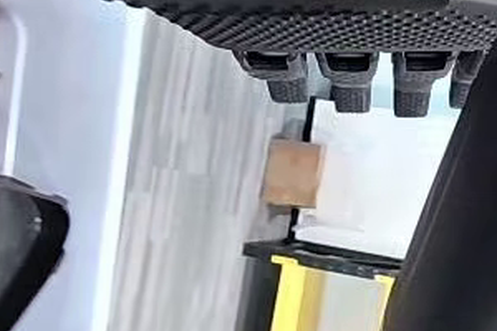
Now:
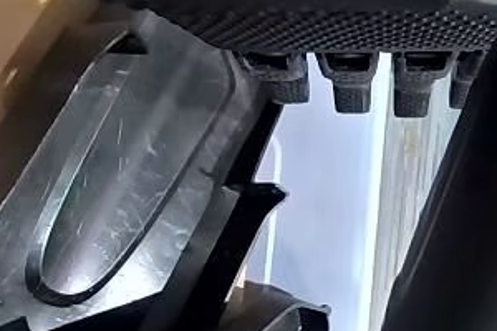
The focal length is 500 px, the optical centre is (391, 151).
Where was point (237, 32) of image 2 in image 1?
on the gripper
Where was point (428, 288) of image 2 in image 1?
on the gripper
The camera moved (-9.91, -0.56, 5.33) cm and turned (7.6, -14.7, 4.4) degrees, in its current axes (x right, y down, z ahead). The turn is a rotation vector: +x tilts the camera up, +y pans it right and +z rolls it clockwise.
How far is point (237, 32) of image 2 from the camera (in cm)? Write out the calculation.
Same point in image 1: it moves with the camera, so can't triangulate
Estimated depth ~ 9.4 cm
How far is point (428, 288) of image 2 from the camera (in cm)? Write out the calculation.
Same point in image 1: it moves with the camera, so can't triangulate
Estimated depth ~ 7.2 cm
